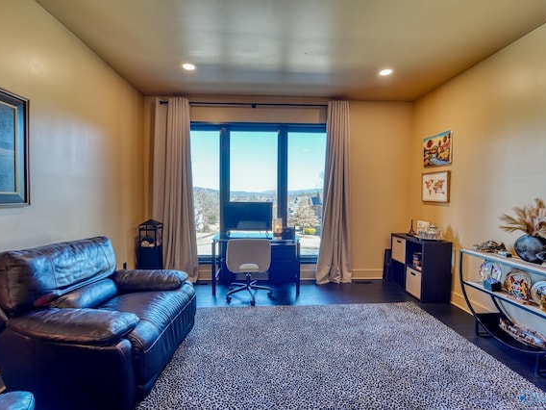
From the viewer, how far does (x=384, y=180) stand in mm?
4255

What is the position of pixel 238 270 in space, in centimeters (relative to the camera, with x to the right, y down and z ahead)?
(-44, 84, 331)

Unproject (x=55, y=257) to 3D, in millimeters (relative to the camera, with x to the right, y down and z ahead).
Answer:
(-1600, 383, 1856)

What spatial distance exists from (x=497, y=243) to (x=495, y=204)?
1.45ft

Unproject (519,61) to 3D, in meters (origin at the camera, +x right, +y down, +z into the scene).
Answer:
(2.35, -1.37, 2.54)

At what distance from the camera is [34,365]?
1.47 m

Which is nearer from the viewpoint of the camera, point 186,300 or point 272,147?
point 186,300

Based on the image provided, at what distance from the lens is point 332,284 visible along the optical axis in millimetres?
4031

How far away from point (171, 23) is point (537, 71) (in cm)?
329

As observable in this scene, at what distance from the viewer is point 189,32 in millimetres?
2387

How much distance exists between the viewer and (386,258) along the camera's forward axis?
4.20 meters

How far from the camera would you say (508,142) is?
8.75ft

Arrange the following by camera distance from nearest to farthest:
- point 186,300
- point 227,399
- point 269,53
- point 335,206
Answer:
point 227,399
point 186,300
point 269,53
point 335,206

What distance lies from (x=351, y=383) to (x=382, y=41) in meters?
2.99

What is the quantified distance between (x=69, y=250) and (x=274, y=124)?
3148mm

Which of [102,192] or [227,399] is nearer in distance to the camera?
[227,399]

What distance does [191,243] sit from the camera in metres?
3.96

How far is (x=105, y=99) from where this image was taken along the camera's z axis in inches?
117

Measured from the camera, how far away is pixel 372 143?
4.21 meters

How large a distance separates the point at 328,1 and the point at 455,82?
2.29 metres

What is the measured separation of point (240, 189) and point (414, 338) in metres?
2.97

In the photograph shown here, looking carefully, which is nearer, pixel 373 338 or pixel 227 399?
pixel 227 399

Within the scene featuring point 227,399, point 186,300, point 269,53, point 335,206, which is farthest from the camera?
point 335,206
